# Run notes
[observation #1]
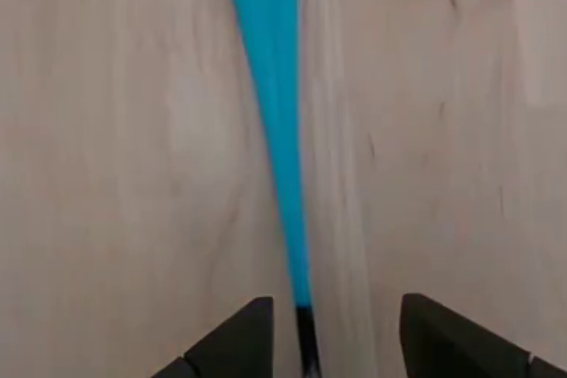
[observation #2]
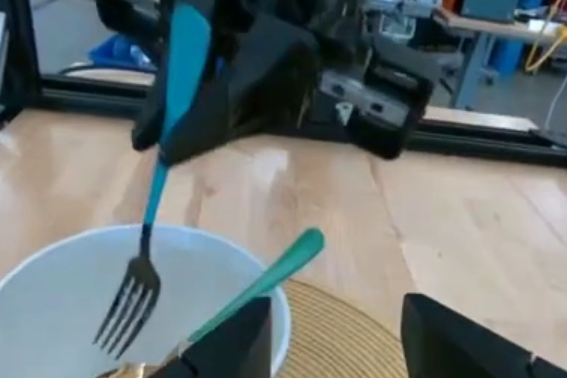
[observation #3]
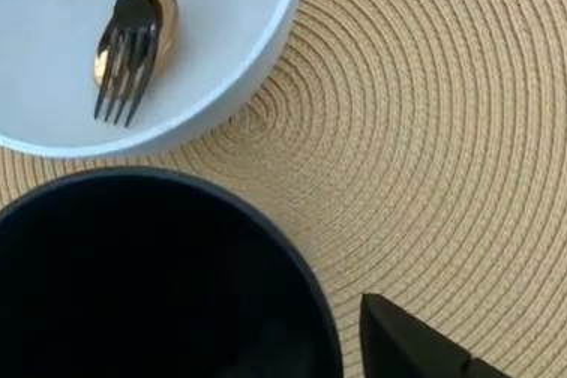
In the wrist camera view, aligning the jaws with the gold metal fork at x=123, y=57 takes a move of 0.083 metres left and 0.052 metres up.
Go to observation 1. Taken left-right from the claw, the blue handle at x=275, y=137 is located 0.014 metres left.
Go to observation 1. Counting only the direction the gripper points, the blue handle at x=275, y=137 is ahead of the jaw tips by 0.026 metres.
